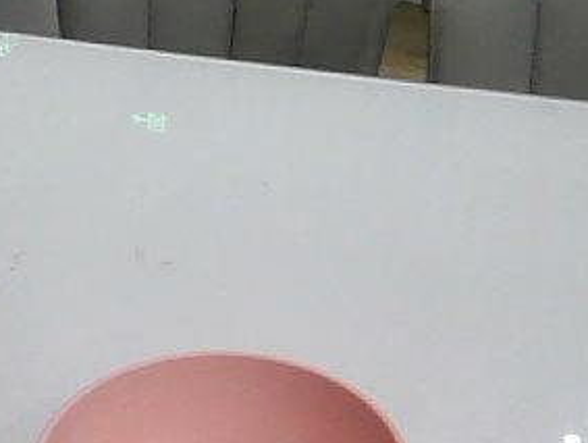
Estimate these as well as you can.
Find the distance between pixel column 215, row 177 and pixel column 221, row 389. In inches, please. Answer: It comes to 12.7 inches.
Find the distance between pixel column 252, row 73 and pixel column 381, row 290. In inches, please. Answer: It comes to 15.7 inches.
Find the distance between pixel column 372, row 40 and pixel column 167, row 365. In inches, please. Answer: It comes to 37.7 inches.
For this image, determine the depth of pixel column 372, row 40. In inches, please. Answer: It's about 52.1 inches away.
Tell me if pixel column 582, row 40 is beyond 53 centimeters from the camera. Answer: Yes.
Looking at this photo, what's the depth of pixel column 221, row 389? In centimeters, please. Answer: Roughly 42.8 centimeters.
